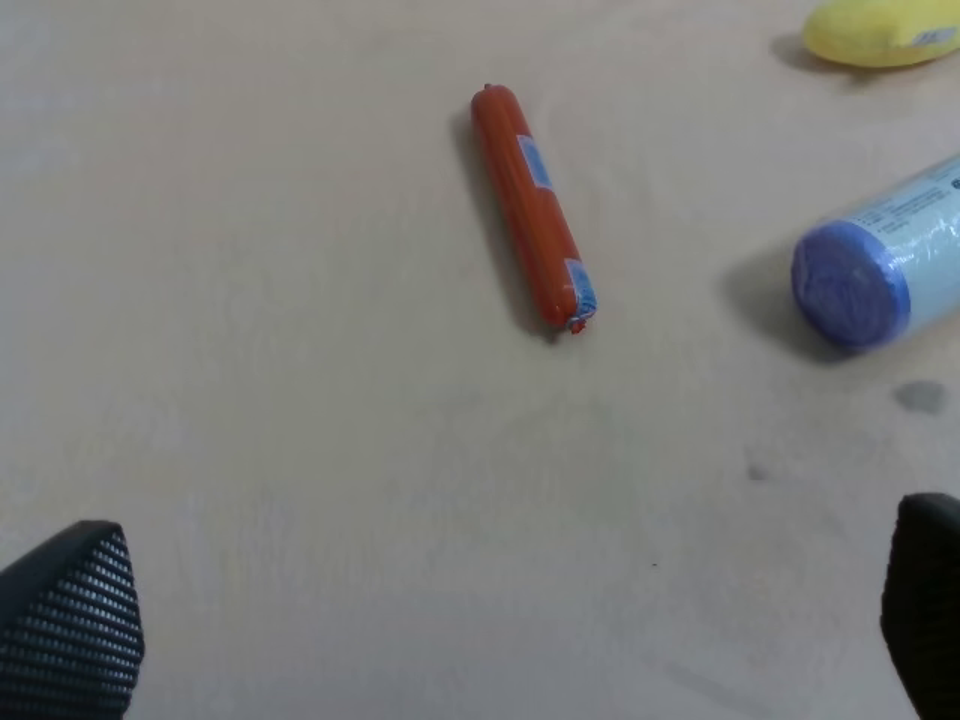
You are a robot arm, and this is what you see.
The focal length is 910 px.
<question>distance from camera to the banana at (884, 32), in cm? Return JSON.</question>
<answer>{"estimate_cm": 52.9}</answer>
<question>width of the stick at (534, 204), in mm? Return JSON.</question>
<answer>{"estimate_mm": 28}</answer>
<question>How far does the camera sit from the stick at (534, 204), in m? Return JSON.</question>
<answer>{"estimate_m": 0.456}</answer>
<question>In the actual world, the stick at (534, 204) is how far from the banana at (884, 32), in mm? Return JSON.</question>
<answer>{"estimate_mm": 243}</answer>
